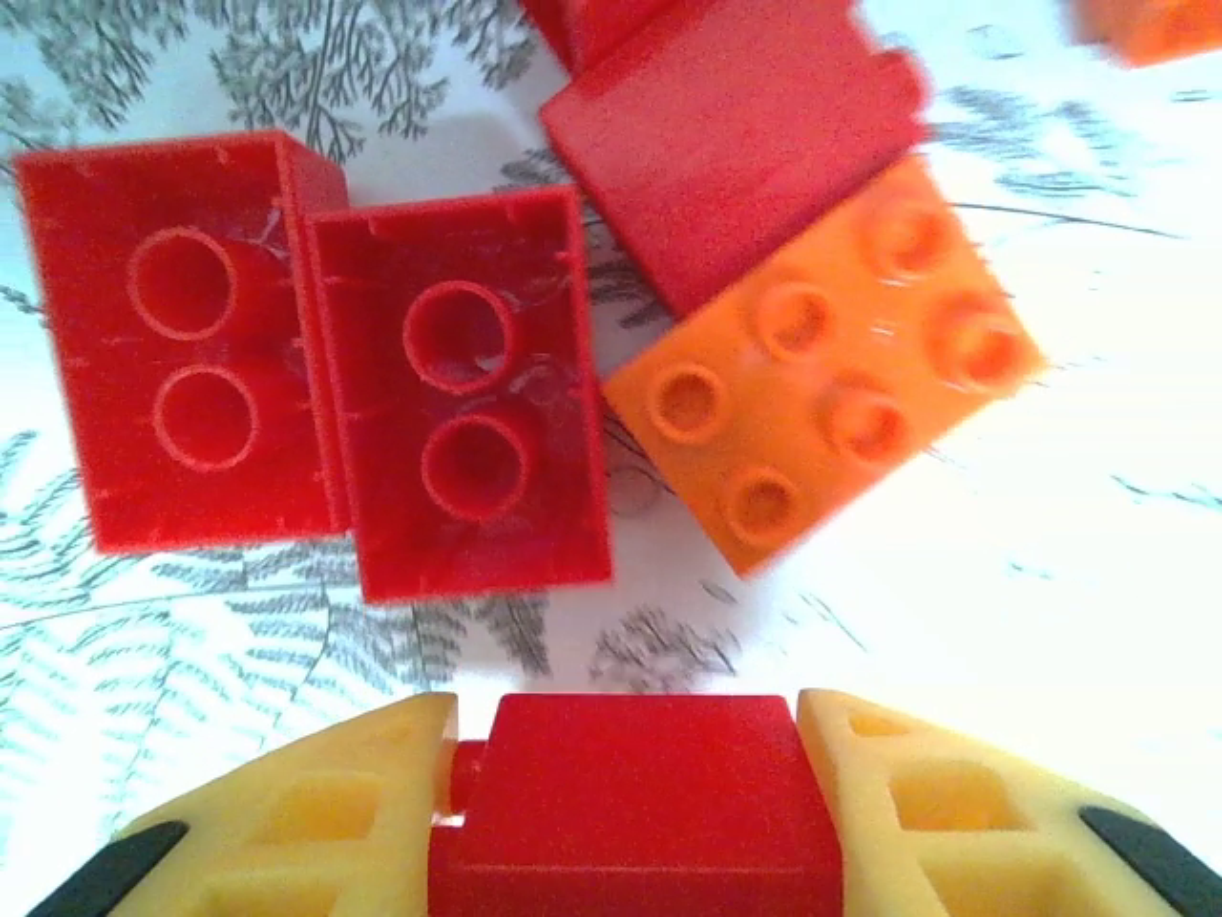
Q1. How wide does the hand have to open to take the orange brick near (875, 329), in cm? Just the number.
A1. 2.9

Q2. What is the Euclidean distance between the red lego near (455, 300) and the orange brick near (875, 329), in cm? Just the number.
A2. 5.2

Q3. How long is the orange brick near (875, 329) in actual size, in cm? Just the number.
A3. 4.6

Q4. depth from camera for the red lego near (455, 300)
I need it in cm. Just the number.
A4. 9.3

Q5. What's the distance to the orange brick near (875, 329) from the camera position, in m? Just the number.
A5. 0.090

